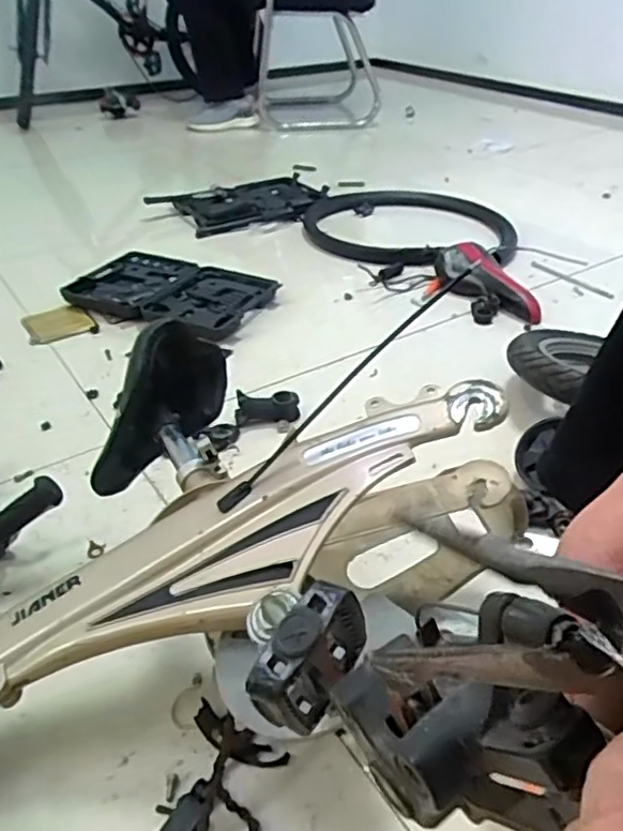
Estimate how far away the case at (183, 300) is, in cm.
133.3
